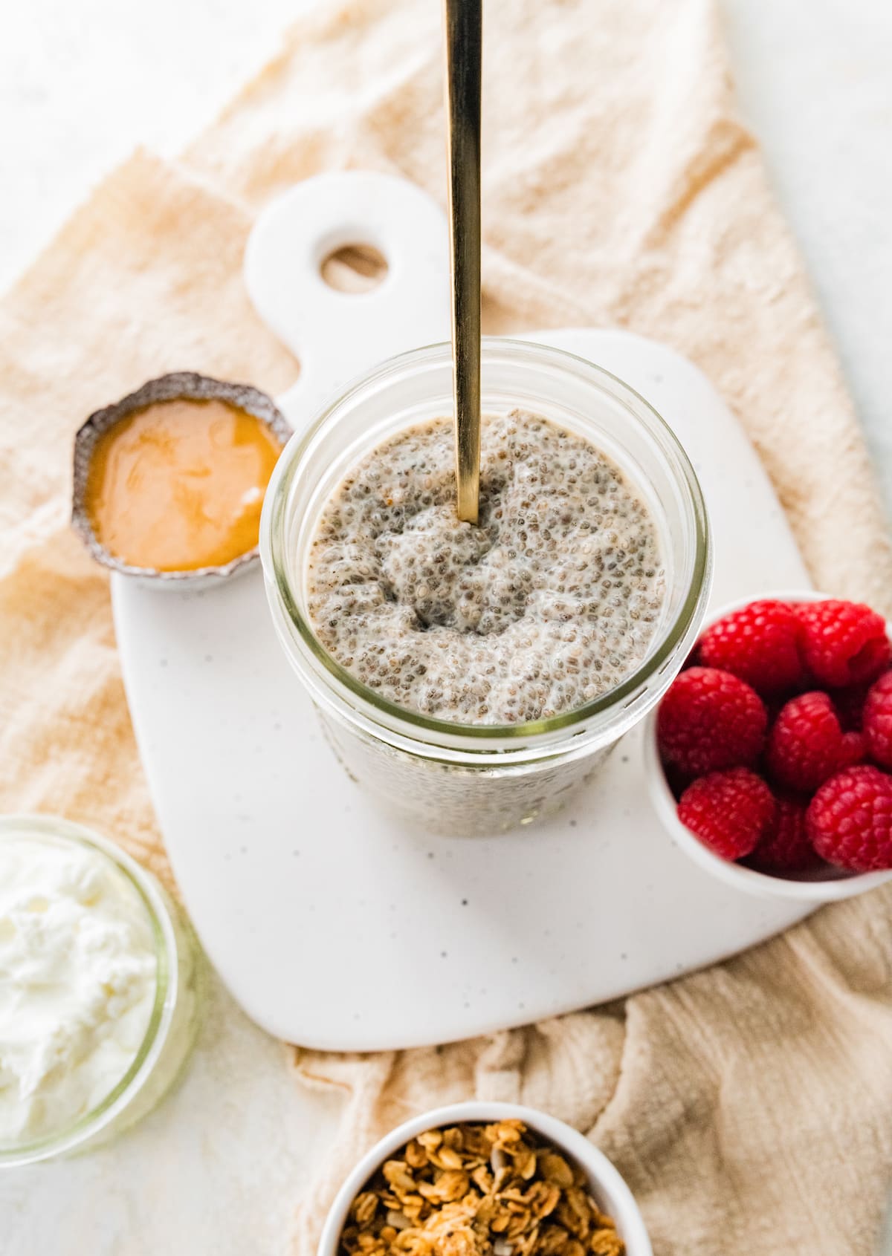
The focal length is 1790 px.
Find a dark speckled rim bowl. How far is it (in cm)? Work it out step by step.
Position in the image: (147, 398)
Edge pixels: (112, 569), (210, 378)
Apparent size = sqrt((210 - 112)^2 + (569 - 378)^2) = 215 px
Physical size ≈ 5.2 cm
Distance = focal length * physical size / apparent size = 1790 * 5.2 / 215 = 43.3 cm
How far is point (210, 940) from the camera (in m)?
0.412
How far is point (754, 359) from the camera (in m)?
0.464
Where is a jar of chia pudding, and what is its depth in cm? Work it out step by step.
Position in the image: (490, 596)
Edge pixels: (426, 829), (539, 347)
Apparent size = sqrt((539 - 426)^2 + (829 - 347)^2) = 495 px
Physical size ≈ 9.7 cm
Distance = focal length * physical size / apparent size = 1790 * 9.7 / 495 = 35.1 cm
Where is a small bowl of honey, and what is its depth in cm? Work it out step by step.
Position in the image: (178, 479)
Edge pixels: (102, 561), (255, 388)
Apparent size = sqrt((255 - 102)^2 + (561 - 388)^2) = 231 px
Physical size ≈ 5.6 cm
Distance = focal length * physical size / apparent size = 1790 * 5.6 / 231 = 43.4 cm
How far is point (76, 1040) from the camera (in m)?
0.397
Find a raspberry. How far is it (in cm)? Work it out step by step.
Position in the image: (710, 723)
Edge pixels: (657, 727), (766, 717)
Apparent size = sqrt((766 - 657)^2 + (727 - 717)^2) = 109 px
Physical size ≈ 2.4 cm
Distance = focal length * physical size / apparent size = 1790 * 2.4 / 109 = 39.4 cm
